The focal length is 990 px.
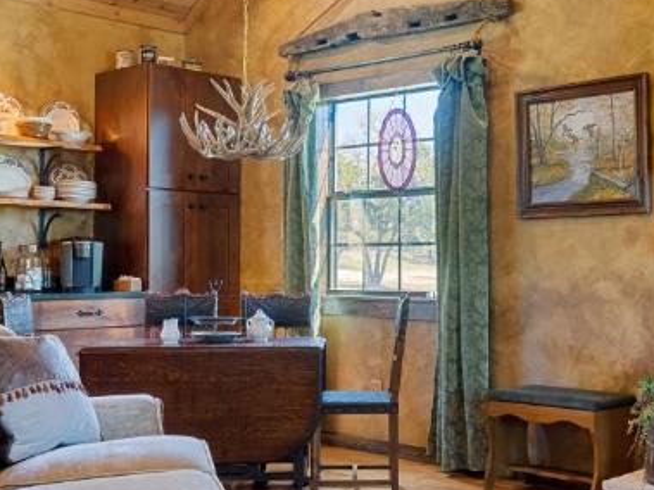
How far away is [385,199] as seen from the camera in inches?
225

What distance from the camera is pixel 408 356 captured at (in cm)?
542

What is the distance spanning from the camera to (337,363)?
19.2 ft

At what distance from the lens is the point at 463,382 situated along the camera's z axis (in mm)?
4939

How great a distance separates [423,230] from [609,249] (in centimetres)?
127

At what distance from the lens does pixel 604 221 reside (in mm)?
4536

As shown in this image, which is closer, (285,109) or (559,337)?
(559,337)

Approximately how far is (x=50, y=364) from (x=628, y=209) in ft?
8.60

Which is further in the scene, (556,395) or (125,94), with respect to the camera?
(125,94)

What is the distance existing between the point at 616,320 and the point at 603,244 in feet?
1.19

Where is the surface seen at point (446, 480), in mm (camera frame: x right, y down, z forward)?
(596, 1172, 4823)

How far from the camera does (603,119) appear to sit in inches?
178

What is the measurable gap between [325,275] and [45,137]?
1.84 m

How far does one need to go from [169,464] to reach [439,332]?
2483 millimetres

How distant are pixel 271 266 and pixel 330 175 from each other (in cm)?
72

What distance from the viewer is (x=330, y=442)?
585 centimetres

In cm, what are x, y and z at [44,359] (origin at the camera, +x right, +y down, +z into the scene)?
(-85, 35, 310)

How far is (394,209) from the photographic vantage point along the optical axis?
5666mm

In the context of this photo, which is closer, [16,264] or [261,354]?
[261,354]

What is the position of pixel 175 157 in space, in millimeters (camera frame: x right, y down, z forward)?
(-911, -527, 6243)

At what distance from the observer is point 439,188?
16.8 ft
